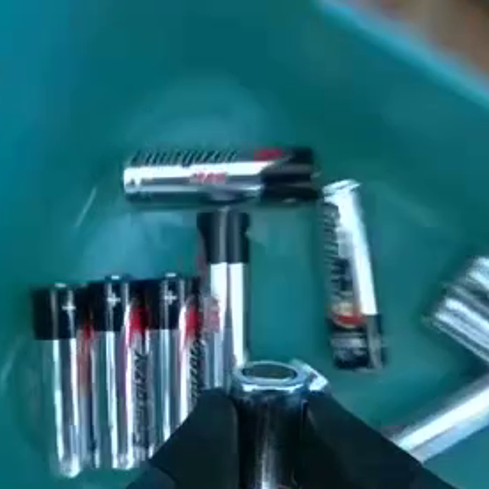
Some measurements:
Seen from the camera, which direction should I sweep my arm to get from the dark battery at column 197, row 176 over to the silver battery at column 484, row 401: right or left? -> Right
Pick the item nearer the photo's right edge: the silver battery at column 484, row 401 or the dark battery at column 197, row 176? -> The silver battery
